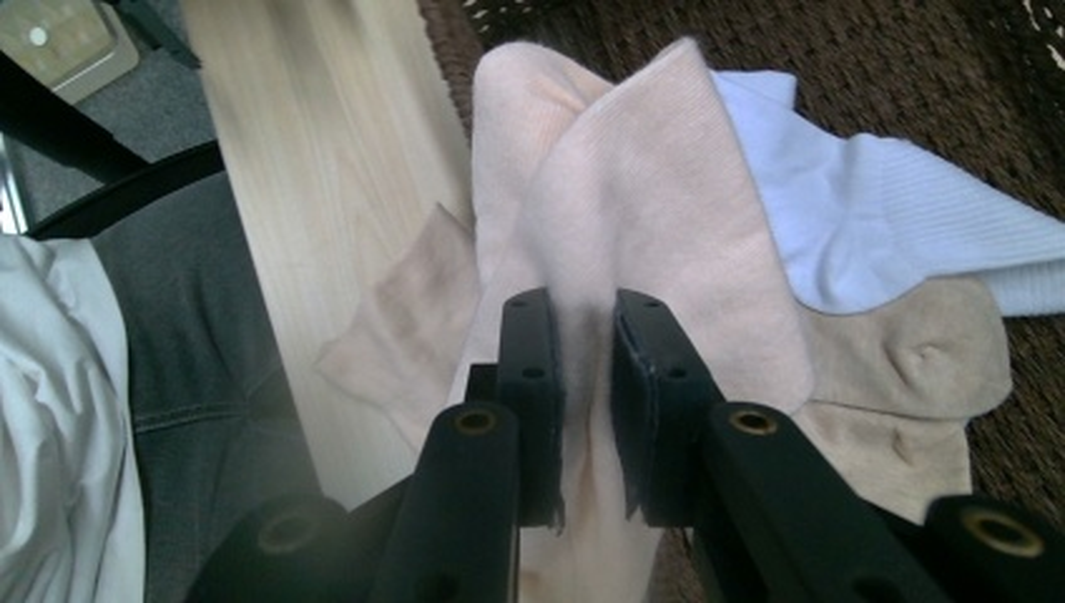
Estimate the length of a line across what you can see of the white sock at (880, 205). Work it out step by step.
True span ≈ 8.7 cm
Edge pixels: (824, 311), (913, 145)
Span in the image = √((913 − 824)² + (311 − 145)²) = 188 px
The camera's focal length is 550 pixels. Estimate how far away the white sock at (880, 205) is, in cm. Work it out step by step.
Distance = focal length × true span / span in the image = 550 × 8.7 / 188 = 25.5 cm
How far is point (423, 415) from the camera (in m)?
0.293
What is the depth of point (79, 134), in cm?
51.8
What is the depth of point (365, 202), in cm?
31.7
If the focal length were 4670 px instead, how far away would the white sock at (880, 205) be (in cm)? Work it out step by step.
Distance = focal length × true span / span in the image = 4670 × 8.7 / 188 = 216.1 cm
